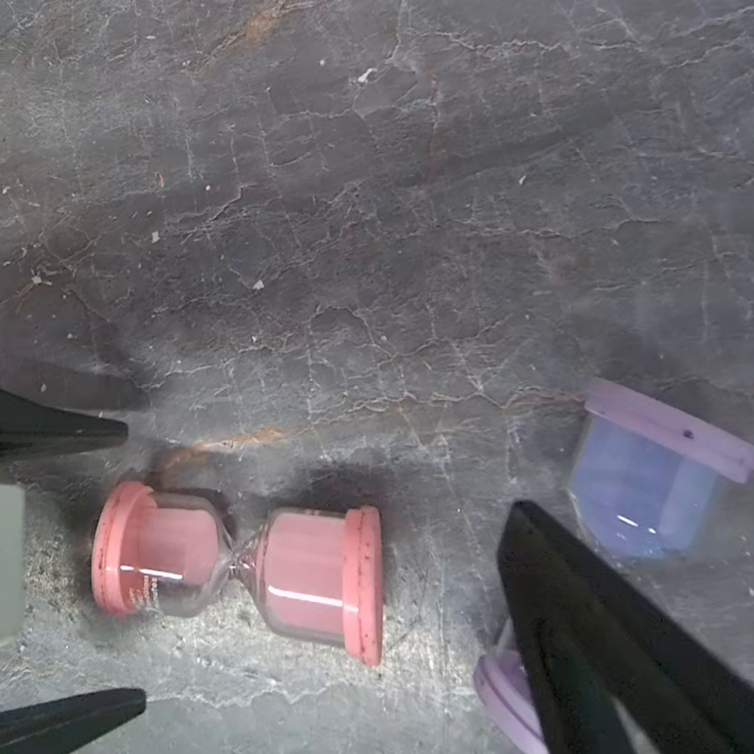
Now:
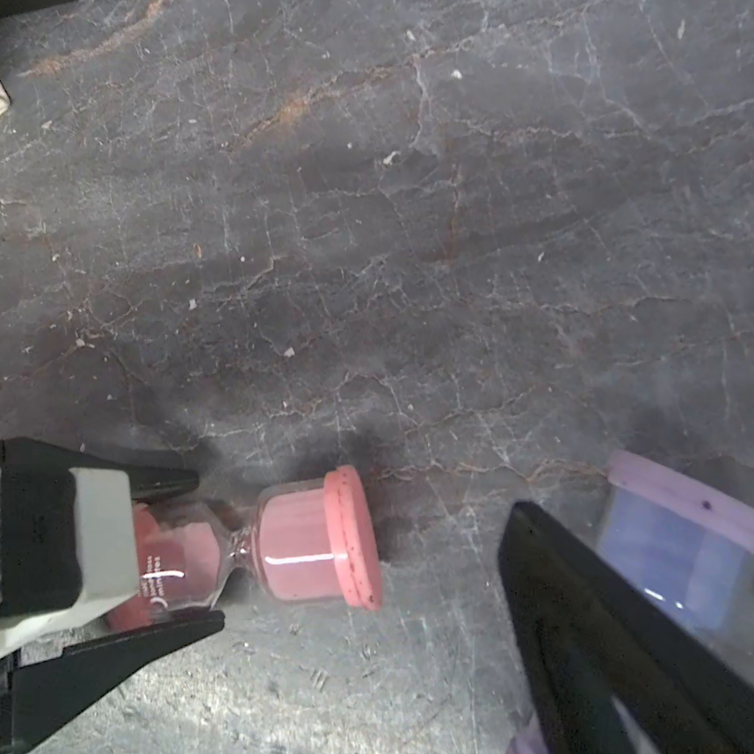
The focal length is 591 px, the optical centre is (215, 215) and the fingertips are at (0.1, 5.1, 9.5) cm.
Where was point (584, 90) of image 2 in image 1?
out of view
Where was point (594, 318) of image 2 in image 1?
[575, 243]
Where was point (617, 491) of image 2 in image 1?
[594, 419]
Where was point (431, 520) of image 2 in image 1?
[403, 450]
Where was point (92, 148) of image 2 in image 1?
[41, 68]
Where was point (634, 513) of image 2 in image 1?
[610, 441]
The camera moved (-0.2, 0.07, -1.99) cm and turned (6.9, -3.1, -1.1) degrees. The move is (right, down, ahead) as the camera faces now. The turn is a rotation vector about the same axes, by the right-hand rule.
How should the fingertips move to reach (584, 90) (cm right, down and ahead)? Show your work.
Match in image 1: out of view, so can't triangulate
Depth ≈ 25.1 cm
Right of the camera ≈ 15.7 cm
Down from the camera ≈ -4.9 cm
From the fingertips = (right, down, depth) − fingertips = (15.7, -4.9, 25.1) − (0.1, 5.1, 9.5) = (15.6, -10.0, 15.6) cm
Is that point where the fingertips would close? no
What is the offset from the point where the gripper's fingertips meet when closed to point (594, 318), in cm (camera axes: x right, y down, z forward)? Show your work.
Match in image 1: (575, 243)
Lens distortion: small
Corrected for the turn = (575, 243) rotated by (-6.9, 3.1, 1.1) degrees = (625, 325)
Shift in x = 625 − 594 = 31 px
Pixels from centre = 625 − 215 = 410 px
Depth = (focal length × move right − pixels from centre × move ahead) ÷ shift = (591 × (-0.2) − 410 × (-1.99)) ÷ 31 = (-118.2 − (-815.9)) ÷ 31 = 697.7 ÷ 31 = 22.5 cm
Right of the camera ≈ 14.5 cm
Down from the camera ≈ 3.7 cm
From the fingertips = (right, down, depth) − fingertips = (14.5, 3.7, 22.5) − (0.1, 5.1, 9.5) = (14.4, -1.4, 13.0) cm
Is that point where the fingertips would close? no
